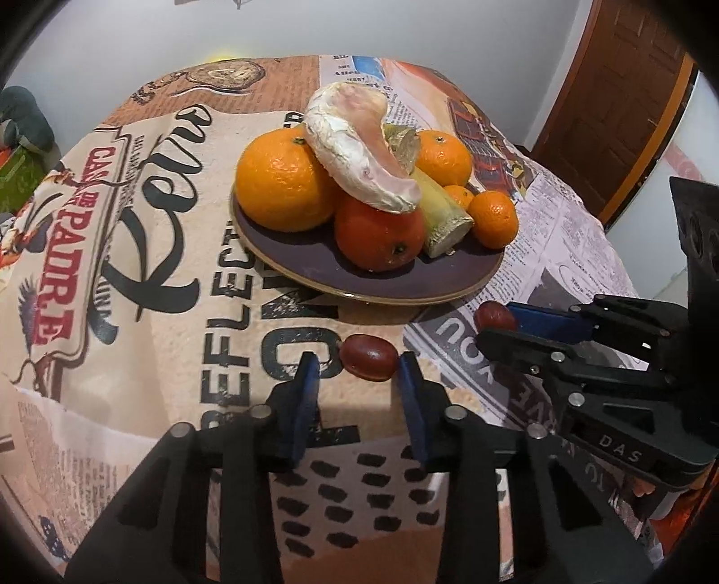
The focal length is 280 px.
Question: depth from camera for the point at 222,280
Round it. Don't use digits.
Answer: fourteen centimetres

Question: Let me know the depth of the point at 300,70. Round it. Don't use digits.
Answer: thirty-five centimetres

Question: Camera distance of the point at 312,234? Round it. Don't use digits.
Answer: sixteen centimetres

Question: Which of these two is further from the camera: the point at 132,378, the point at 503,98?
Answer: the point at 503,98

